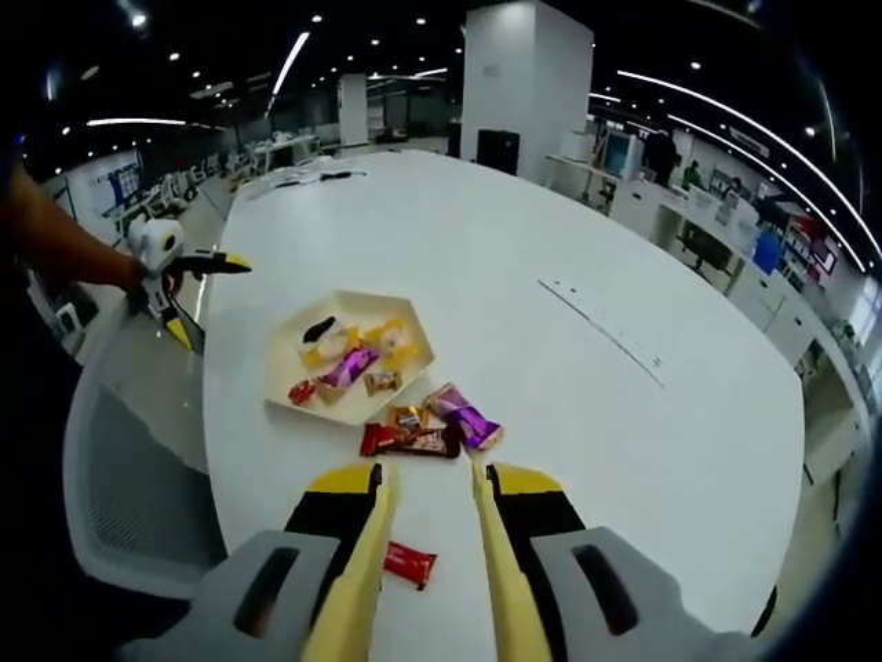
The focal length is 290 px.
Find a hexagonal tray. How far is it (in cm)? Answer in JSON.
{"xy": [365, 311], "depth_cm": 41.1}
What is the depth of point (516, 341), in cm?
39.3
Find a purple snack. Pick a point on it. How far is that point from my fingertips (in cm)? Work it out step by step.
Where the fingertips would meet: at (460, 456), depth: about 12.8 cm
Purple snack: at (478, 433), depth: about 28.0 cm
Forward = object depth - fingertip depth = 28.0 - 12.8 = 15.2 cm
Right of the fingertips: about 3.2 cm
Down from the fingertips: about 4.1 cm
Straight-line distance = sqrt(forward^2 + right^2 + down^2) = sqrt(15.2^2 + 3.2^2 + 4.1^2) = 16.1 cm
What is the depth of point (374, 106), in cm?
442.7
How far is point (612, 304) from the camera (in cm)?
47.1
